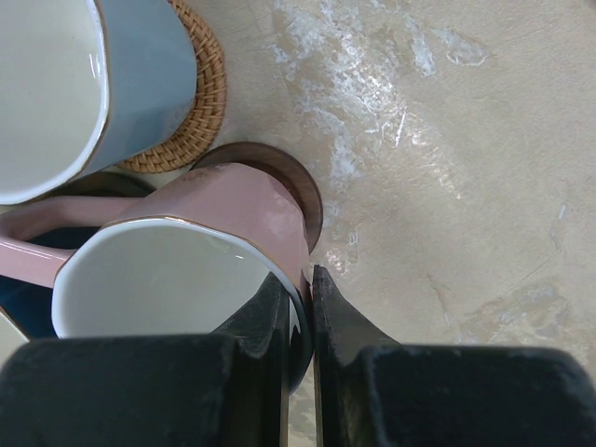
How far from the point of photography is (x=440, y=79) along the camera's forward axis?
0.655 ft

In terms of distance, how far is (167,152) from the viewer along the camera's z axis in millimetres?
215

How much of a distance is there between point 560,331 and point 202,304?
0.808 feet

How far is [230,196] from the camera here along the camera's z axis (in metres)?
0.135

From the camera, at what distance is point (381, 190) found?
0.734ft

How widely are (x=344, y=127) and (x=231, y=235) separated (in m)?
0.130

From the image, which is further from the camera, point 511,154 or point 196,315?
point 511,154

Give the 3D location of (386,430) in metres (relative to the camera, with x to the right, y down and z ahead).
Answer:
(0.007, 0.016, 0.029)

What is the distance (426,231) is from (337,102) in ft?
0.318

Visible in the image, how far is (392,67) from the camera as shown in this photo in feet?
0.651

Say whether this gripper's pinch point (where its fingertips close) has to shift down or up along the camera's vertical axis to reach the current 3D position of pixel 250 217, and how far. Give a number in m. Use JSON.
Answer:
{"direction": "up", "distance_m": 0.022}

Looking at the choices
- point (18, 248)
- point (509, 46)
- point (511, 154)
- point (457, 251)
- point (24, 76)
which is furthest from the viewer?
point (457, 251)

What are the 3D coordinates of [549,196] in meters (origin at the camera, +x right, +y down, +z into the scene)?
(0.149, -0.020, 0.221)

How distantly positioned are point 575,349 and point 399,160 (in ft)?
0.633

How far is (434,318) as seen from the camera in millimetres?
255

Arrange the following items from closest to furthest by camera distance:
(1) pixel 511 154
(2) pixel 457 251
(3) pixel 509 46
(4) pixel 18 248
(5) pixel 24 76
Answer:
(4) pixel 18 248 < (5) pixel 24 76 < (3) pixel 509 46 < (1) pixel 511 154 < (2) pixel 457 251

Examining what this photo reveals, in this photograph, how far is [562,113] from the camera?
203mm

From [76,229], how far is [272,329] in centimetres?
11.5

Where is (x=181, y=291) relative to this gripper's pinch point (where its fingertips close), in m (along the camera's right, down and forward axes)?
(-0.054, 0.010, 0.013)

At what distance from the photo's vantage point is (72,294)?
0.378ft

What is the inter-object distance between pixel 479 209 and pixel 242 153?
14.8cm

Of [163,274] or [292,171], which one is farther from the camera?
[292,171]

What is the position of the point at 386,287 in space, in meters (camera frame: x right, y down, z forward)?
(0.054, 0.039, 0.248)

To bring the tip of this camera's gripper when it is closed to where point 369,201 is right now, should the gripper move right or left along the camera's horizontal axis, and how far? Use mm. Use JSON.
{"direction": "right", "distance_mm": 41}

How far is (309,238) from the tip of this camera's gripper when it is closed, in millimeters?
84

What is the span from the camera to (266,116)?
211 millimetres

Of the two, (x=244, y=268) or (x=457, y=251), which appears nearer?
(x=244, y=268)
